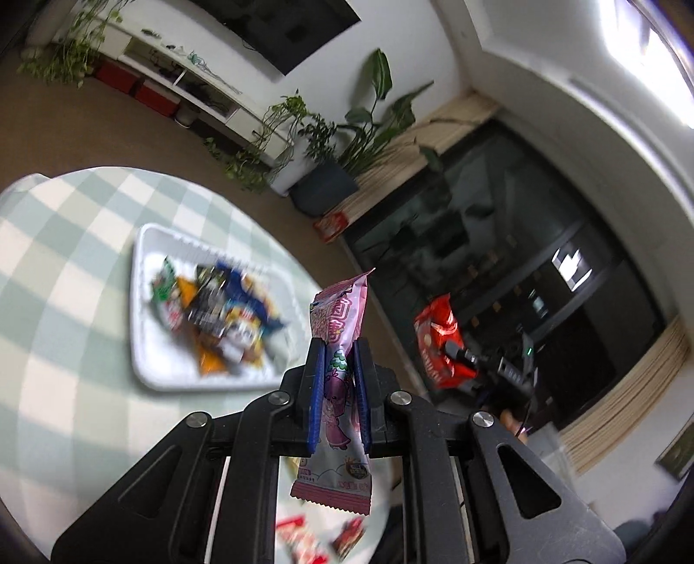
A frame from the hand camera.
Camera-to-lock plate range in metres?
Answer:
This photo doesn't show any lock plate.
